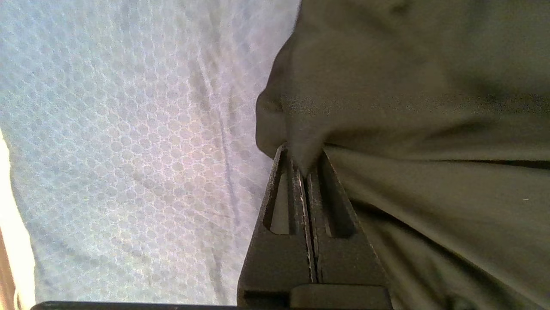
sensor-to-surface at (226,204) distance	18.3cm.
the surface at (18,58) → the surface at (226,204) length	14.6cm.
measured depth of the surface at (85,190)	17.8cm.
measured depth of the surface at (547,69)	15.1cm.
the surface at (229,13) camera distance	15.8cm.
